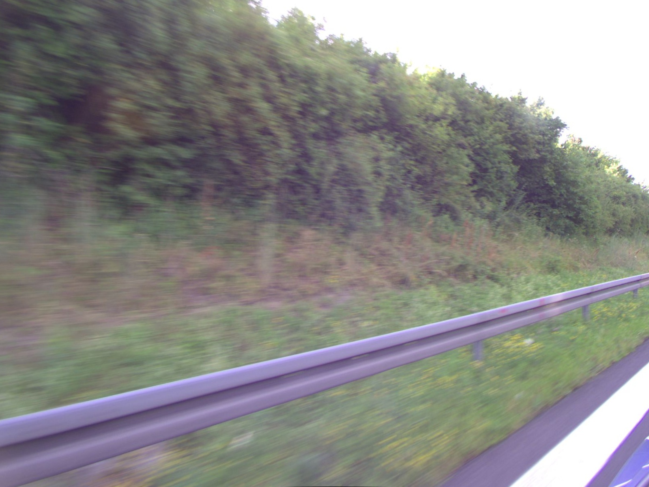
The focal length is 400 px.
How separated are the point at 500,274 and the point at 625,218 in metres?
25.6

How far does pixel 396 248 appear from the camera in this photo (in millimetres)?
9617

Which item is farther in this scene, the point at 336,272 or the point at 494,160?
the point at 494,160

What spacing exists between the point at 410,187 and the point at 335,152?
3.25m

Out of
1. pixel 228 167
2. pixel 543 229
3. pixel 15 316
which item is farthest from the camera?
pixel 543 229

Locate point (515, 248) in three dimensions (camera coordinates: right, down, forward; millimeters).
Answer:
(6658, 178, 13815)

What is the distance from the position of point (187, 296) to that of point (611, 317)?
24.6 feet

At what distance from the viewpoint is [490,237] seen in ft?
43.4

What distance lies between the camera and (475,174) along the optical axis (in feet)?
48.7

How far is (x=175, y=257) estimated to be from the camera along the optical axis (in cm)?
595

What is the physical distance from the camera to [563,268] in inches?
553

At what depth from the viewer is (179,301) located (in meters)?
5.43

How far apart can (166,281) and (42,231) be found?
5.91 ft

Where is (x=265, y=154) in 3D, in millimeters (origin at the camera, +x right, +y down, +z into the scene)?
(-1137, -1671, 7889)

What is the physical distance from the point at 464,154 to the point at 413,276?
20.6 ft

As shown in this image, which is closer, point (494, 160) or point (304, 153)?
point (304, 153)

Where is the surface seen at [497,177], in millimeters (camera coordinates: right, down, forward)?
(6317, -2326, 14518)

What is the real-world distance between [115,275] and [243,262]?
1819mm

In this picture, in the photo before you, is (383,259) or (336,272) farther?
(383,259)

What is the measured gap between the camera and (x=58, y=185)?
6.21 metres

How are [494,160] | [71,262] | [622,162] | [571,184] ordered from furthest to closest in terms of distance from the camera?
[622,162]
[571,184]
[494,160]
[71,262]

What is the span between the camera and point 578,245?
695 inches

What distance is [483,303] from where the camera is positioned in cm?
841
